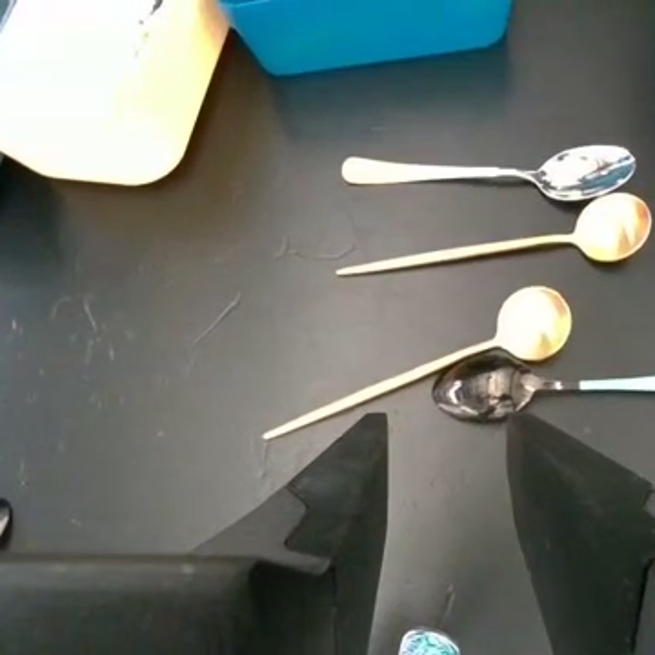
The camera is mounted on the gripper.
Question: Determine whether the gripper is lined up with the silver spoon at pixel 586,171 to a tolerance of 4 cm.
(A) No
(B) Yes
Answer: A

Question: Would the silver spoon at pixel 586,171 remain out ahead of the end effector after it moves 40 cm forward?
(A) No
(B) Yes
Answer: A

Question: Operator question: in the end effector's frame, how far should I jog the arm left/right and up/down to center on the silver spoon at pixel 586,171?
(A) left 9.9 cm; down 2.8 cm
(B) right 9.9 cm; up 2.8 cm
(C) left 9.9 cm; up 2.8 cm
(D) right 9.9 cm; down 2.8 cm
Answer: B

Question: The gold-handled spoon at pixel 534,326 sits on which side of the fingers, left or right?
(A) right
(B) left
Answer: A

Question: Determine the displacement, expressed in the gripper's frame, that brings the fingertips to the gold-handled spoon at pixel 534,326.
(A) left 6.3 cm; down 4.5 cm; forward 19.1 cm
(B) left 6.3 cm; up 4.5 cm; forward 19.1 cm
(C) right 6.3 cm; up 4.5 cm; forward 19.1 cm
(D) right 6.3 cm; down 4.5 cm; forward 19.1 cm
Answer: D

